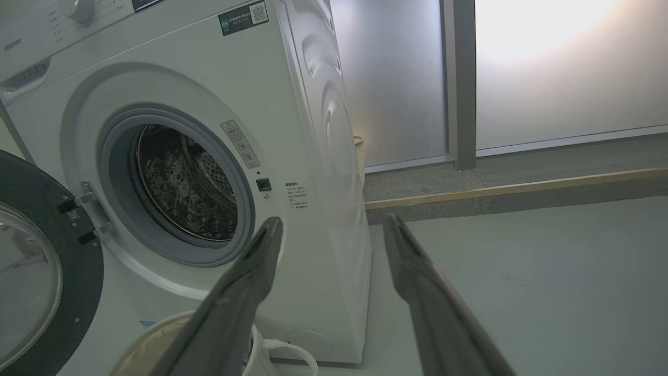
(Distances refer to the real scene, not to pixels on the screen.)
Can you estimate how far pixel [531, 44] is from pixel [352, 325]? 129.2 centimetres or so.
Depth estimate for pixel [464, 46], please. Approximately 101.2 centimetres.
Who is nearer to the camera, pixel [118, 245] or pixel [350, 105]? Pixel [118, 245], by the look of it.
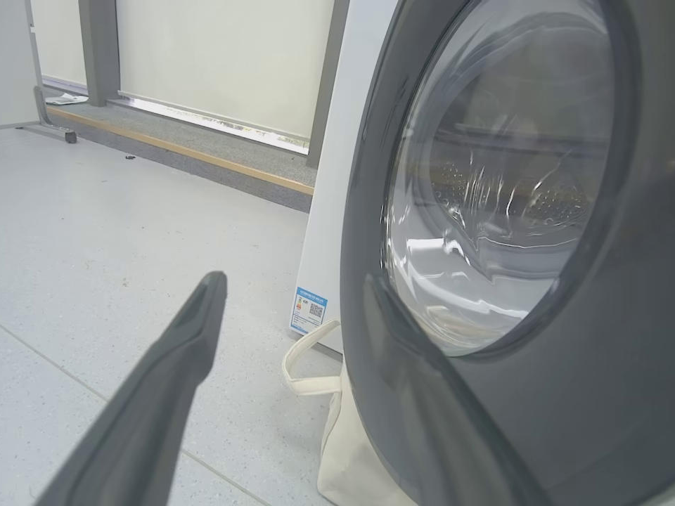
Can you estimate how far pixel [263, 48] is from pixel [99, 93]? 90.5 centimetres or so.
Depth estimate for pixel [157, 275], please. Approximately 84.6 centimetres.
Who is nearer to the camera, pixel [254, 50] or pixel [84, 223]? Pixel [84, 223], by the look of it.
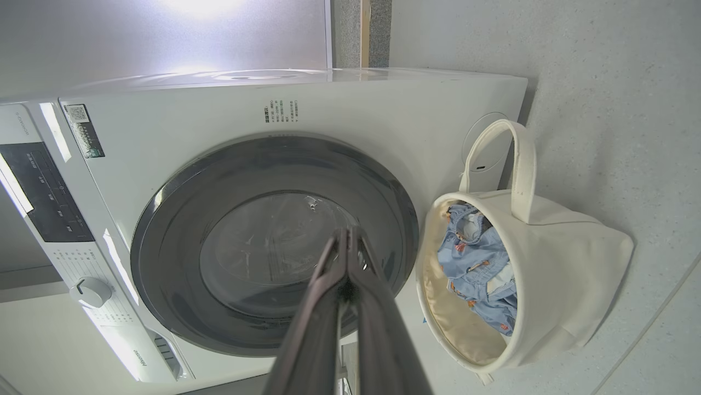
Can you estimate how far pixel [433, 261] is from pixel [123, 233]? 55.2 centimetres or so.
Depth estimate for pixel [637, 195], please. Approximately 34.3 centimetres.
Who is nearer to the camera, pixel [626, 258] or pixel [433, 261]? Pixel [626, 258], by the look of it.
